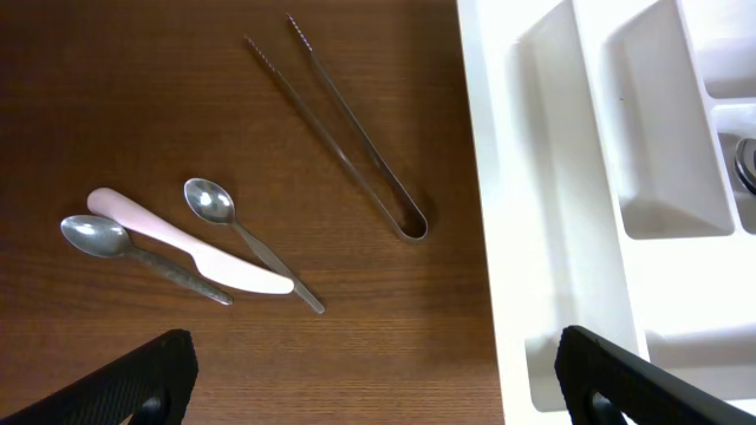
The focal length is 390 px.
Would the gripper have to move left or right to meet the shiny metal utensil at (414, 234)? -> Right.
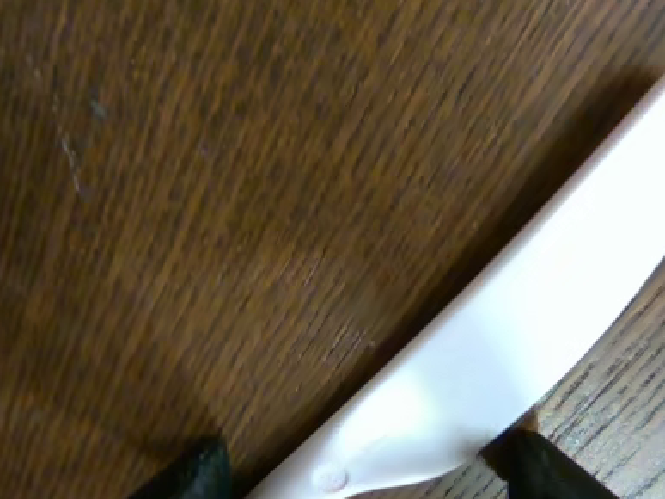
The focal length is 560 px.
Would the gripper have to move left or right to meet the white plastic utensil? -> Right.
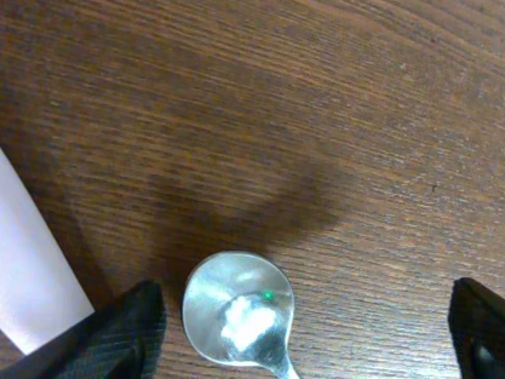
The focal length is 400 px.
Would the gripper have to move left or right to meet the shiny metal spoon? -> Left.
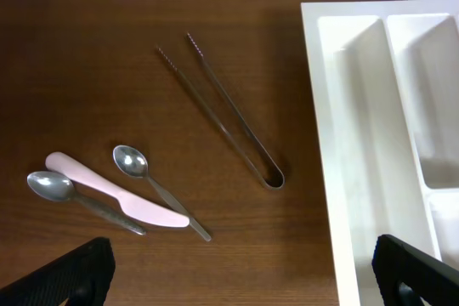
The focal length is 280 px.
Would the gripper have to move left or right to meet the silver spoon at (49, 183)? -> Left.
